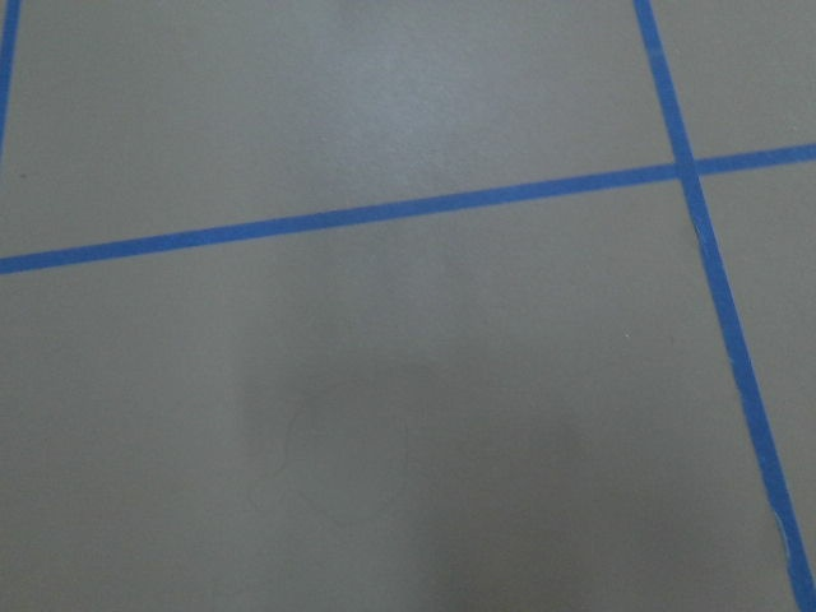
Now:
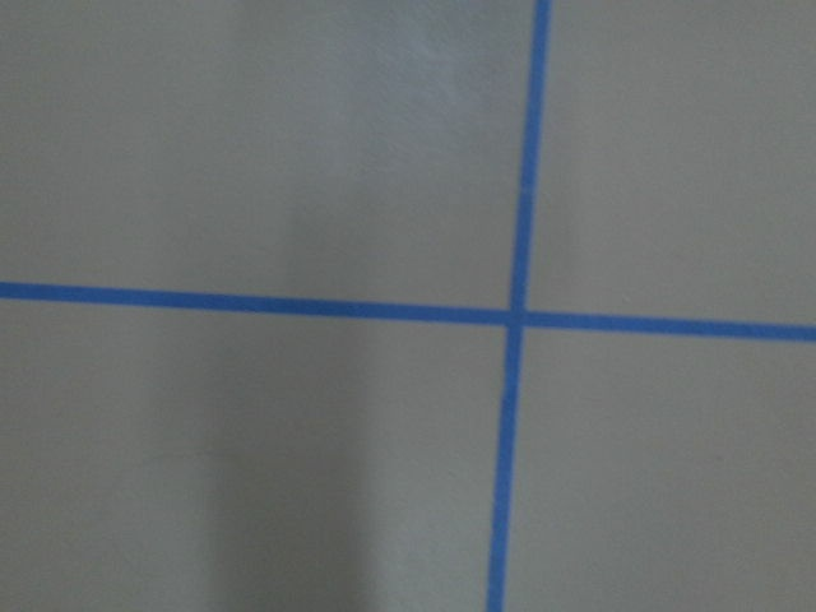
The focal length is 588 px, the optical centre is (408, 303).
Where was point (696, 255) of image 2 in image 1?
out of view
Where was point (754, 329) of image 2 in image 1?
out of view
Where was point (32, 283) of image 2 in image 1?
[347, 210]
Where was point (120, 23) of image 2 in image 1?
out of view
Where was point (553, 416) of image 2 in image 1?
out of view
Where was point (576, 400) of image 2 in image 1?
out of view
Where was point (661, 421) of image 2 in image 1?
out of view
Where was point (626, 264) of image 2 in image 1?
out of view
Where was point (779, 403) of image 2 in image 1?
out of view
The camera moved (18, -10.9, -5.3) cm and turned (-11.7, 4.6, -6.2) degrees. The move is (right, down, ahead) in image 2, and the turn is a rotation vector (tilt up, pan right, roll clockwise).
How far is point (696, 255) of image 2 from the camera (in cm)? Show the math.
Match in image 1: out of view, so can't triangulate
Depth ≈ 37.8 cm
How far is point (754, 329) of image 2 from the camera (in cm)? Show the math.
Match in image 1: out of view, so can't triangulate
Depth ≈ 37.5 cm
